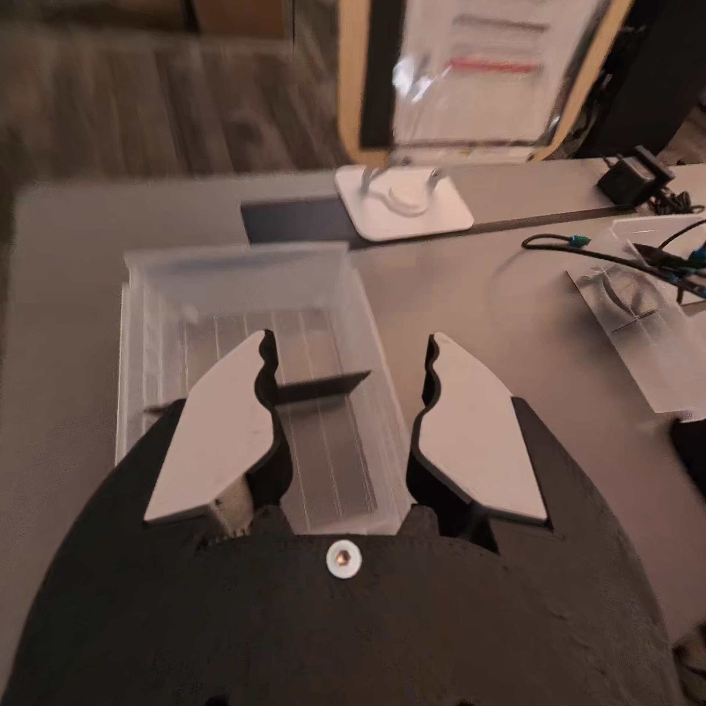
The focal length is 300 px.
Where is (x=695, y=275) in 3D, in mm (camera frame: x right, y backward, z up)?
(495, -427, 112)

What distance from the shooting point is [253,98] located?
1.76 metres

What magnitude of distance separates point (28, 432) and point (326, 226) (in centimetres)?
42.8

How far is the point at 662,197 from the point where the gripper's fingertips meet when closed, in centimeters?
87.4

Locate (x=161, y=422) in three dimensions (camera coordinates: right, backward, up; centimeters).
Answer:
(-5.2, -8.1, -1.9)

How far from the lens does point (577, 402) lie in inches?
16.59

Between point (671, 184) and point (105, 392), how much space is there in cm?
129.1

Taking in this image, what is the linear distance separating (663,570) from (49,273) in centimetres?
80.7

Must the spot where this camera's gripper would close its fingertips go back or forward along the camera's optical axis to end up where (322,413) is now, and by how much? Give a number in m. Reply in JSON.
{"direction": "forward", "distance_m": 0.202}

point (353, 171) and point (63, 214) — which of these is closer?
point (63, 214)

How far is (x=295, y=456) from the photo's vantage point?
1.055ft

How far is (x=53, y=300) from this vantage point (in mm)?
340

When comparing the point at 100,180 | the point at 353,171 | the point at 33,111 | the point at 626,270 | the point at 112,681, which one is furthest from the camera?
the point at 33,111

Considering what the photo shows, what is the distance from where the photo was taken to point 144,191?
1.410ft

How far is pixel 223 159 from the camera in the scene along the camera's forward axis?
1503 mm

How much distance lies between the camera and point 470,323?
44.2cm

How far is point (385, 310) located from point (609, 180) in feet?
2.11

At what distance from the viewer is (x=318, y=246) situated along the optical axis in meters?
0.32

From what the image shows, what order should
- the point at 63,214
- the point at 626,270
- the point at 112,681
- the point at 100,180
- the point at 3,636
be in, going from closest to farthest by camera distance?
1. the point at 112,681
2. the point at 3,636
3. the point at 63,214
4. the point at 626,270
5. the point at 100,180

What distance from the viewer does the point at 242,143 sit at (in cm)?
157.4

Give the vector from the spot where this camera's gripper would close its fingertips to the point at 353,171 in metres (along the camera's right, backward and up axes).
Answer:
(0.002, -0.383, 0.313)

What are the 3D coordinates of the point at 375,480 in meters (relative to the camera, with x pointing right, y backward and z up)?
(0.024, -0.322, -0.139)

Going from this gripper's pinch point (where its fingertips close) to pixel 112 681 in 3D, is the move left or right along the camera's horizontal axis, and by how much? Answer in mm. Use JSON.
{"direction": "left", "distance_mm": 31}

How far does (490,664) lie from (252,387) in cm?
7.9

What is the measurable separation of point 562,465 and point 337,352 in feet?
1.05

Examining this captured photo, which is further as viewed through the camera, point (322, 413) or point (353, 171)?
point (353, 171)
